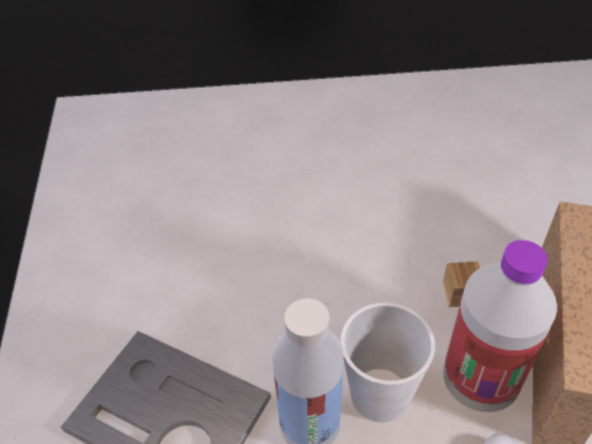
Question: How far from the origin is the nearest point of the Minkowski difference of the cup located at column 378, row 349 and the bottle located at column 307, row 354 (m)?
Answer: Approx. 0.004m.

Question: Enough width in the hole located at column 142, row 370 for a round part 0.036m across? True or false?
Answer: False.

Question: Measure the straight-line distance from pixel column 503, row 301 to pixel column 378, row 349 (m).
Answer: Approx. 0.139m.

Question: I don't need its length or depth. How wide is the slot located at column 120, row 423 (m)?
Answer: Approx. 0.011m.

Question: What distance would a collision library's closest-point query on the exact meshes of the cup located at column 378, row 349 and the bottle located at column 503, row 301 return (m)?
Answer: Approx. 0.022m.

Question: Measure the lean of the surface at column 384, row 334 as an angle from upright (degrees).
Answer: Approx. 8°.

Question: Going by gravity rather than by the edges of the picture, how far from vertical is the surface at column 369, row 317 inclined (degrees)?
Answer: Approx. 8°.

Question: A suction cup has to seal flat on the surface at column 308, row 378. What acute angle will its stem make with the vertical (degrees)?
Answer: Approx. 68°.

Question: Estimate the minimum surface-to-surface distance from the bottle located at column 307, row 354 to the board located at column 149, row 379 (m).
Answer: Approx. 0.015m.

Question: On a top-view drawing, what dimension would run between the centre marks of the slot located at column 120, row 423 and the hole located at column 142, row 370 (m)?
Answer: Approx. 0.050m.

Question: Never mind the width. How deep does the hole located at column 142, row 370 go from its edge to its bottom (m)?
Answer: Approx. 0.005m.

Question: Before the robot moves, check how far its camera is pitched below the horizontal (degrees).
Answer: Approx. 48°.

